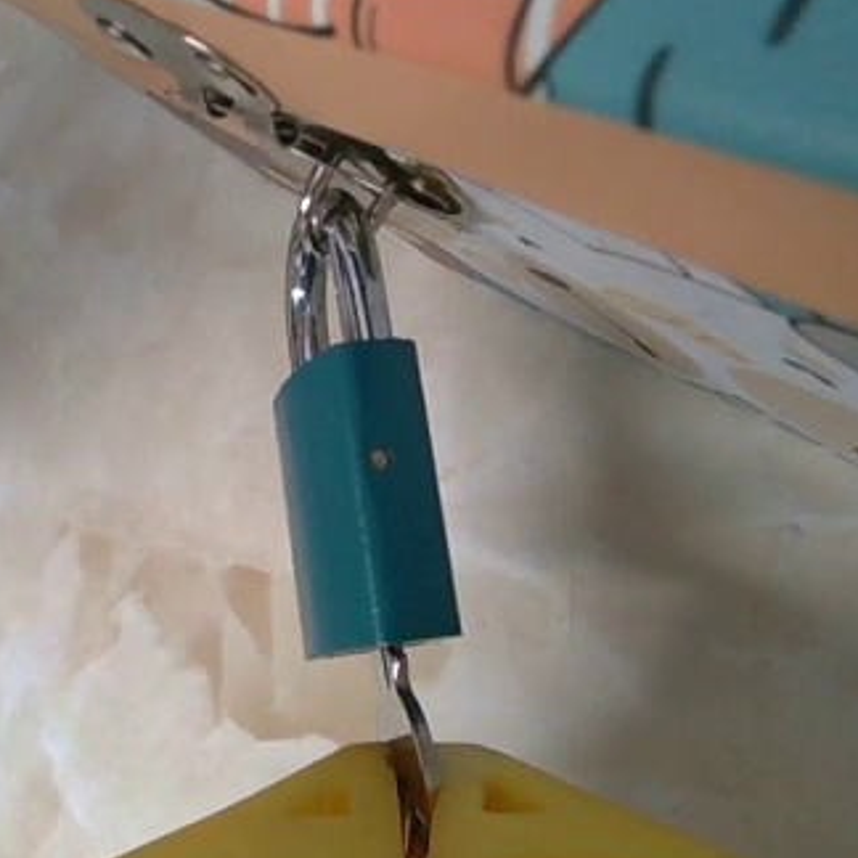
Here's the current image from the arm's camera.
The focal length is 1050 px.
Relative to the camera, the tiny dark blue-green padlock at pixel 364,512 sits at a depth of 8.2 centimeters.
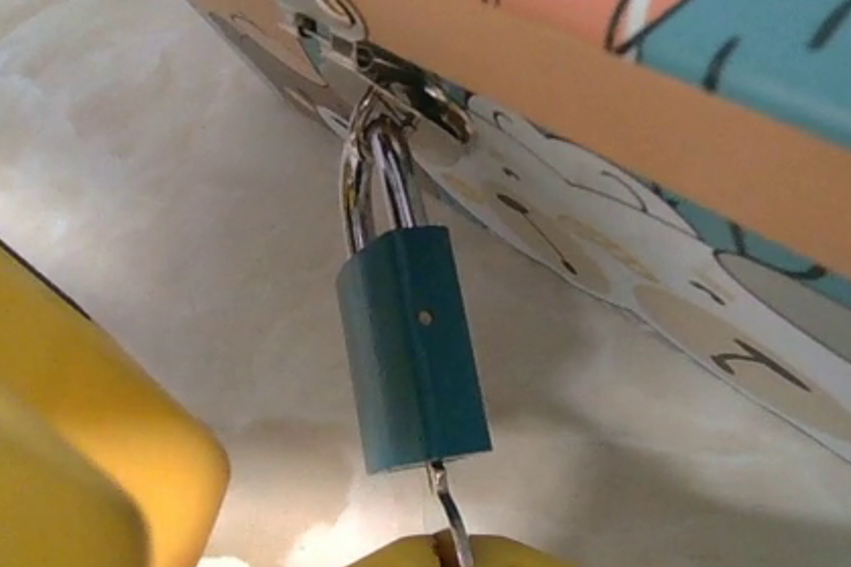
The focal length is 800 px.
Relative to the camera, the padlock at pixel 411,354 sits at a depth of 8.9 centimeters.
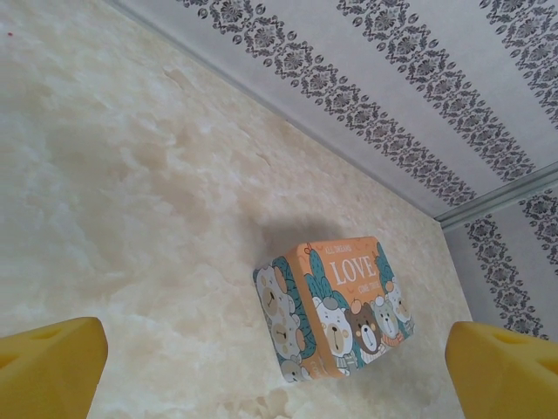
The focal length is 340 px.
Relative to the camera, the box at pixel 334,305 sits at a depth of 33.6 centimeters.
